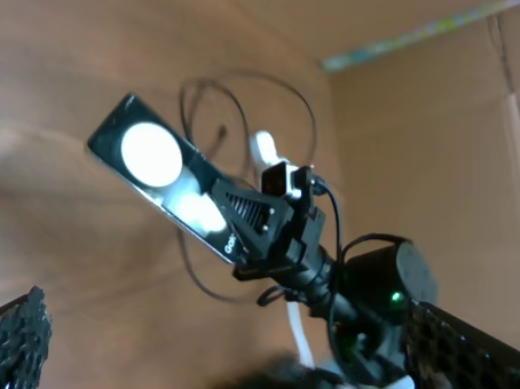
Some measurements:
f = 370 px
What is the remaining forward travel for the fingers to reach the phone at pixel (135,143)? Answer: 8.4 in.
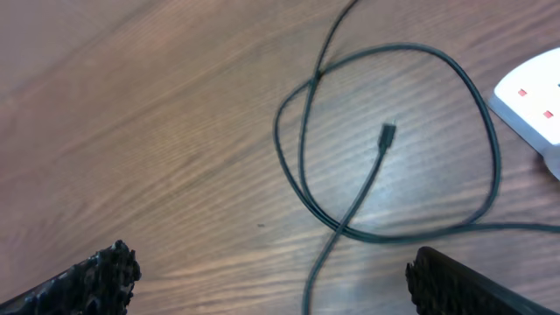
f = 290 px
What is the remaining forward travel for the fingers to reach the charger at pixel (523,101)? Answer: 5.3 in.
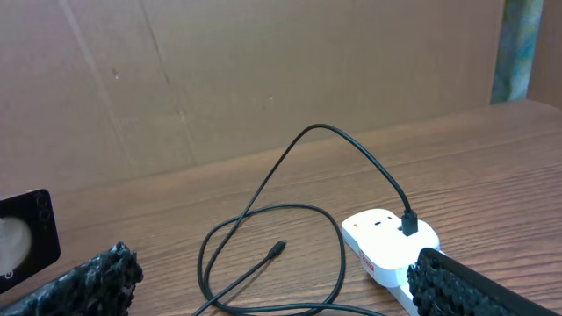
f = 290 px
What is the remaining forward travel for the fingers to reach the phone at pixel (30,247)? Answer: 4.4 in.
